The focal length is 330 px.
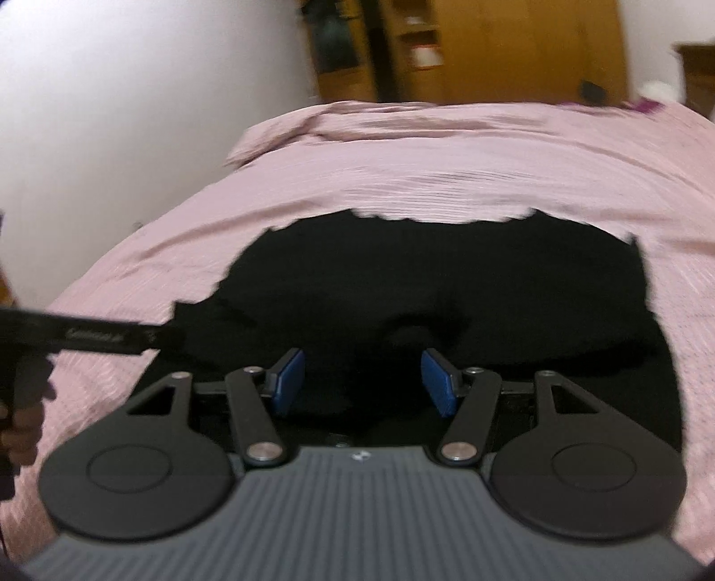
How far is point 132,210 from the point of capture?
1467mm

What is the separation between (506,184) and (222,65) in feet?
7.76

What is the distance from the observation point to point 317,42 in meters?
2.45

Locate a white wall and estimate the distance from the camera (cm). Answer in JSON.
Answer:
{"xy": [156, 111], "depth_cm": 149.1}

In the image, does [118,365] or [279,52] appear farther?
[279,52]

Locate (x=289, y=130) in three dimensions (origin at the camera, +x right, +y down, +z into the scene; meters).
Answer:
(-0.263, -0.534, 1.066)

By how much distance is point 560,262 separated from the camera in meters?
0.28

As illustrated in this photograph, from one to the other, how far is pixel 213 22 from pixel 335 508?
2.76 metres

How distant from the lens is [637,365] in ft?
0.54

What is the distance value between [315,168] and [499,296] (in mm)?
614

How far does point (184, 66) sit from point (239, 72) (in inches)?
21.74

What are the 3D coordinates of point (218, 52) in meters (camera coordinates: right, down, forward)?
(-1.054, -1.654, 1.806)

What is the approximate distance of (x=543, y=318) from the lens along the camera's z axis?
0.725 ft

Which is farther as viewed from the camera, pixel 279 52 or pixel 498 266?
pixel 279 52

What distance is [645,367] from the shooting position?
0.16 meters

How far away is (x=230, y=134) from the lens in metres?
2.08

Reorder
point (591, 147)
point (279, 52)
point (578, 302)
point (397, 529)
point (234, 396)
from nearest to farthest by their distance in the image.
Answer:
point (397, 529) < point (234, 396) < point (578, 302) < point (591, 147) < point (279, 52)

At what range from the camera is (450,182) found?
498 mm
